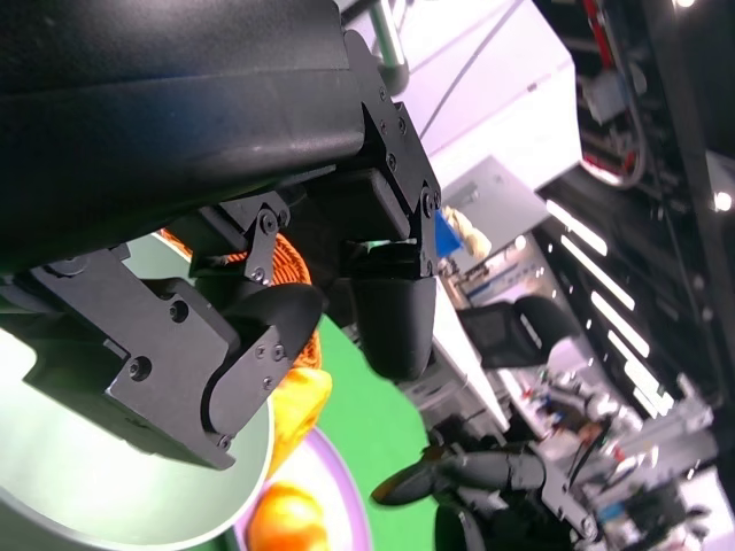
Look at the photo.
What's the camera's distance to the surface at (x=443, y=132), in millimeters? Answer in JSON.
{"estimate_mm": 2052}
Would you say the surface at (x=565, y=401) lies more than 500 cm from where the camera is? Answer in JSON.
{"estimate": false}
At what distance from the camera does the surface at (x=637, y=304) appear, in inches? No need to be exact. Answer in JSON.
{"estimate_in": 195}
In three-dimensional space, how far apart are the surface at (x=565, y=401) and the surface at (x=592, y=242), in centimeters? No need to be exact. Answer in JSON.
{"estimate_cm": 303}
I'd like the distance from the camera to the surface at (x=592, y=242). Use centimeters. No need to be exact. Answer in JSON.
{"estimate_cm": 518}
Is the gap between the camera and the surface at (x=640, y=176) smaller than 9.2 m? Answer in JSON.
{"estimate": true}
